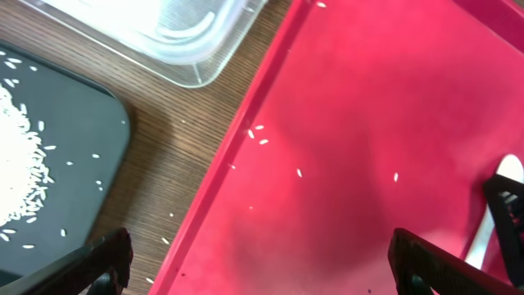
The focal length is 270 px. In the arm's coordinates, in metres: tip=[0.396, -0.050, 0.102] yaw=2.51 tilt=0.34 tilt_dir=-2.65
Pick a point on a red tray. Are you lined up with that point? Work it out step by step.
Red tray: pixel (385, 101)
Spot straight below the gripper: (239, 171)
Error right in the image ≈ 0.115 m
Error up in the image ≈ 0.054 m
Image right, in the arm's axes = (cos(yaw), sin(yaw)) = (cos(2.51), sin(2.51)) = (-0.807, 0.590)
Image up, in the arm's axes = (-sin(yaw), cos(yaw)) = (-0.590, -0.807)
Move = error right * image right + error up * image up = 0.115 * (-0.807, 0.590) + 0.054 * (-0.590, -0.807) = (-0.125, 0.024) m
New position = tip + move = (0.396, -0.050) + (-0.125, 0.024) = (0.271, -0.026) m
Length of the move = sqrt((-0.125)^2 + 0.024^2) = 0.127 m
Lined up (within 0.02 m)? 0.127 >= 0.02, so no
